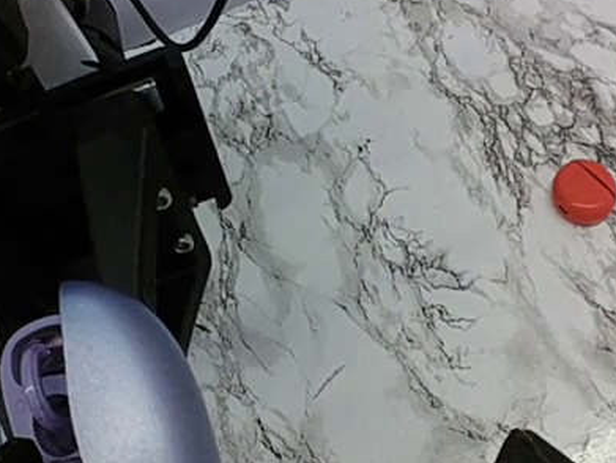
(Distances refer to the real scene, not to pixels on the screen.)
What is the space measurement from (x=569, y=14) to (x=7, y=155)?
0.518m

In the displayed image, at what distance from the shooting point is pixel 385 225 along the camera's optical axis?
1.272 feet

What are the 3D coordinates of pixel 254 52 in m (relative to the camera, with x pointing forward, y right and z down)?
(0.510, -0.051, -0.174)

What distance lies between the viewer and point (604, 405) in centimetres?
29.4

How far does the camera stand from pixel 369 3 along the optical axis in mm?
521

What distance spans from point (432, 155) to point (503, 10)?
0.657ft

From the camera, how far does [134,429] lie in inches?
3.12

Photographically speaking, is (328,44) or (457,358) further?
(328,44)

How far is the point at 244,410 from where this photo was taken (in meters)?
0.336

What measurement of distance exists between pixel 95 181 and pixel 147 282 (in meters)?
0.028

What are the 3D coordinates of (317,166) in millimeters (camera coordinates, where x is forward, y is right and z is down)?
(425, 8, -51)

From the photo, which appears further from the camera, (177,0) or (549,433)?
(177,0)

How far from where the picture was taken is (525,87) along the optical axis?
0.430m

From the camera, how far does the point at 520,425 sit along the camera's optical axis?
0.300 m

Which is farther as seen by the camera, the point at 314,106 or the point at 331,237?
the point at 314,106

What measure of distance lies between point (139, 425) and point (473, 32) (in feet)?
1.596

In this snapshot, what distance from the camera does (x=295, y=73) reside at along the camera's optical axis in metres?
0.485

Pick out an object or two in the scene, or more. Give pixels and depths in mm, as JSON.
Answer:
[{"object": "table", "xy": [440, 300], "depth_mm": 351}]
